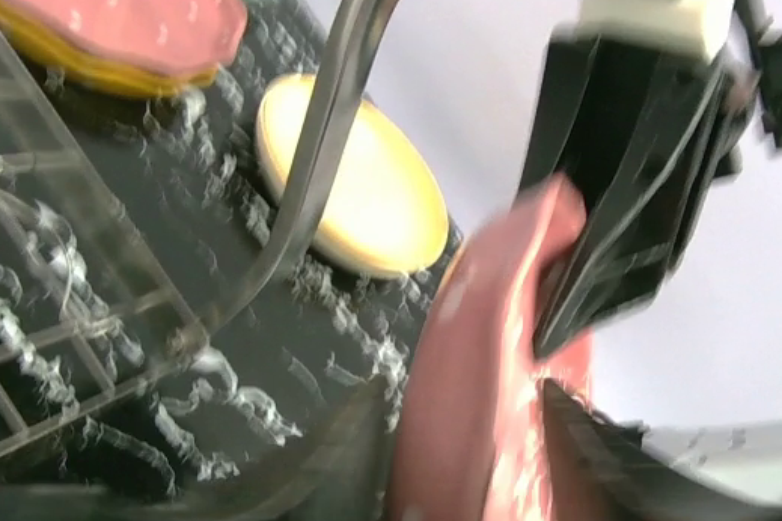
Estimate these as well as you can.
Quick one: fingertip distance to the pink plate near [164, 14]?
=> Approx. 40 cm.
